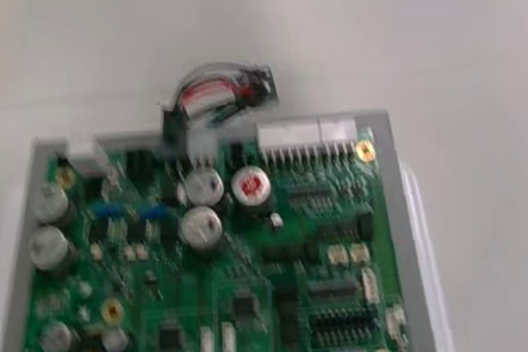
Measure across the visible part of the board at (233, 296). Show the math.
Actual size: about 17.2 cm
Edge pixels: (27, 313), (399, 283)
Size in the image = sqrt((399 - 27)^2 + (313 - 283)^2) = 373 px
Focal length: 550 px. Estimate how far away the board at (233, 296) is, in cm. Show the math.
Depth = focal length * actual size / size in the image = 550 * 17.2 / 373 = 25.4 cm
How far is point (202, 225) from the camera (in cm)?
25.3
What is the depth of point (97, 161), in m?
0.277
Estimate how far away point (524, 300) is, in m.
0.374
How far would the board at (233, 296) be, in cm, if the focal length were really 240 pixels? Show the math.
Depth = focal length * actual size / size in the image = 240 * 17.2 / 373 = 11.1 cm
